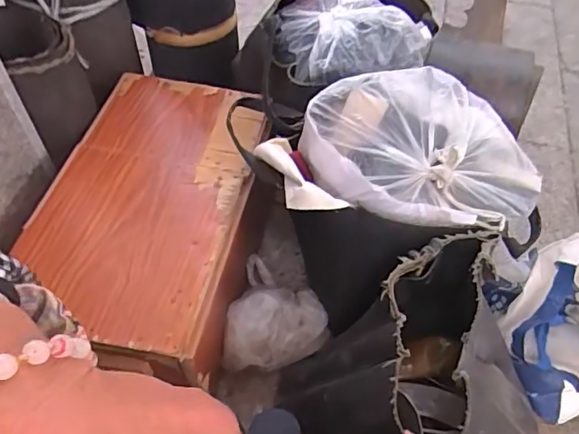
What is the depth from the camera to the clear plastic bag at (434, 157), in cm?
66.4
